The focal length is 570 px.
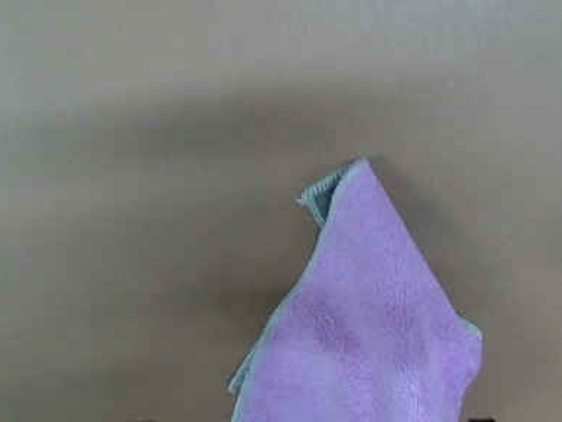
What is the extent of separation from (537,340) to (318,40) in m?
0.196

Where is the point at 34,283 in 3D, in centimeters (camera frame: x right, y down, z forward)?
(-13.4, 4.0, 32.8)

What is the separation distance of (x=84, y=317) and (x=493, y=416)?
24.0 centimetres

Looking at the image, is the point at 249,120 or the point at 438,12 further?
the point at 249,120

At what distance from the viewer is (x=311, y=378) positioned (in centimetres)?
31.2

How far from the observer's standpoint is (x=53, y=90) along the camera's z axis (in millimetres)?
293

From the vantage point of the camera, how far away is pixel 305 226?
0.967 feet

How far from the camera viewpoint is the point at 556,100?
256 millimetres

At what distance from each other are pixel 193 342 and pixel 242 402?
4.5 centimetres

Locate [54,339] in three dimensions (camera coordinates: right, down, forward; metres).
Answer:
(-0.127, 0.073, 0.337)

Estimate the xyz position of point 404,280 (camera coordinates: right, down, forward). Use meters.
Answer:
(0.062, 0.035, 0.280)

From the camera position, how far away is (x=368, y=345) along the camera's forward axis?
28.8 centimetres

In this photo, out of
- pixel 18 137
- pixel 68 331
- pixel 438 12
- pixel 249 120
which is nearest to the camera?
pixel 438 12

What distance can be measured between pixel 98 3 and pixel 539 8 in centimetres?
20.3

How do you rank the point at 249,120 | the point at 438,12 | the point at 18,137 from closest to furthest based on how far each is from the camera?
the point at 438,12 → the point at 249,120 → the point at 18,137

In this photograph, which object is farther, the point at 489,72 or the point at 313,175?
the point at 313,175

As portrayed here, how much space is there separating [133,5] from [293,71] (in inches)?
3.12

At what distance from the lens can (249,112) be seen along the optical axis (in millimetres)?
281

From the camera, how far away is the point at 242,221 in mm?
299

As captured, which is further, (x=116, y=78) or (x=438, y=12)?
(x=116, y=78)

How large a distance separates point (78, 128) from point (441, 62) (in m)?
0.181

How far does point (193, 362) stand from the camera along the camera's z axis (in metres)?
0.329

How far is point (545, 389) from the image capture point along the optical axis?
30.2 cm
